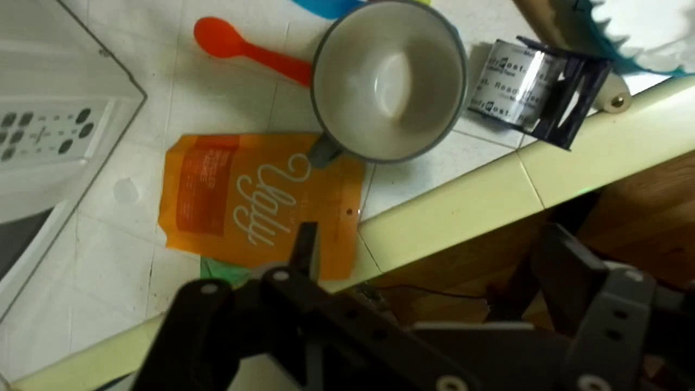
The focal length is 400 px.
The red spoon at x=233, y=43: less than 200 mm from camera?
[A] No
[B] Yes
[A] No
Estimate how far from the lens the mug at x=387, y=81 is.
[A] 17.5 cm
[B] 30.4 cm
[B] 30.4 cm
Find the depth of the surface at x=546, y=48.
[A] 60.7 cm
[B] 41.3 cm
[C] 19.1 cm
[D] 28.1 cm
[D] 28.1 cm
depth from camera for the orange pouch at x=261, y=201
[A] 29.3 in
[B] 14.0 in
[B] 14.0 in
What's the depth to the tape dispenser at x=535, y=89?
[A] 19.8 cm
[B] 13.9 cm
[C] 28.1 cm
[C] 28.1 cm
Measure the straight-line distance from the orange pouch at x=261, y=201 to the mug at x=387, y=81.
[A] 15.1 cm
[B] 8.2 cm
[A] 15.1 cm
